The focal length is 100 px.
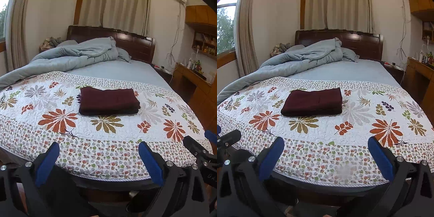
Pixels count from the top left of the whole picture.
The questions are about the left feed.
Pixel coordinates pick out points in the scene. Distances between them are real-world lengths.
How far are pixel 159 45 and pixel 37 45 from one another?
2.377 metres

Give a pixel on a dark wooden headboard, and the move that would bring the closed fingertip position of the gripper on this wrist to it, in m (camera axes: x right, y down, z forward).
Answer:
(134, 43), offset (0.531, -1.276, 1.519)

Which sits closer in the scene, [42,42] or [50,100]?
[50,100]

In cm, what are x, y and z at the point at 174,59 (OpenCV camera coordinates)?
(153.1, -112.2, 180.3)

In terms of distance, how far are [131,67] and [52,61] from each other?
913 millimetres

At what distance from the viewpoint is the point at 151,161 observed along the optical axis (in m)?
0.089

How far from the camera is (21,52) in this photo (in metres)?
0.869

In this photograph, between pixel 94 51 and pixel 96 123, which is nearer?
pixel 96 123

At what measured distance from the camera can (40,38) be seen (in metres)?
1.286

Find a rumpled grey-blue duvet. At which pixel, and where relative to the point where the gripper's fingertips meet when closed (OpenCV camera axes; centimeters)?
[69, 56], offset (-39.0, -59.6, 81.4)

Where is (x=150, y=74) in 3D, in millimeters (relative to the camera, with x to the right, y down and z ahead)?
(555, -448, 1217)

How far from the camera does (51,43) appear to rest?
1.419 meters

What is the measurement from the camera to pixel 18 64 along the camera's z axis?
0.893 m

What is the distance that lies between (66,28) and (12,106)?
1.935 m

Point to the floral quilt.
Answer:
(82,147)

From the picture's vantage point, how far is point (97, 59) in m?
1.122

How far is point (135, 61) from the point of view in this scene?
5.266 ft

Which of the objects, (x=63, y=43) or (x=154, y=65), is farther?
(x=154, y=65)

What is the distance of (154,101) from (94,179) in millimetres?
600

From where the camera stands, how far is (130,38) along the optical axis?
5.218ft
